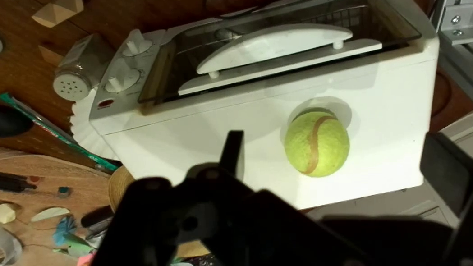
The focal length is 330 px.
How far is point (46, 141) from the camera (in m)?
0.60
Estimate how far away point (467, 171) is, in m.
0.12
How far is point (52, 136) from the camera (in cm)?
59.2
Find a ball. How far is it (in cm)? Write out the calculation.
Position in the image: (315, 136)
Endpoints: (284, 144), (349, 144)
Span in pixels = 349 − 284 = 65 px
Real span ≈ 6.2 cm
Distance from the camera = focal length × real span ÷ span in pixels = 330 × 6.2 ÷ 65 = 31.5 cm
